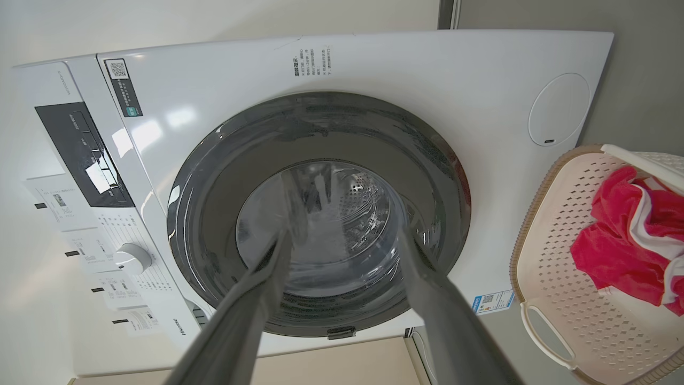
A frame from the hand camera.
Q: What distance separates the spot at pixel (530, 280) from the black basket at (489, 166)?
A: No black basket in view
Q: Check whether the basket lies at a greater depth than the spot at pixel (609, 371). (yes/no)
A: Yes
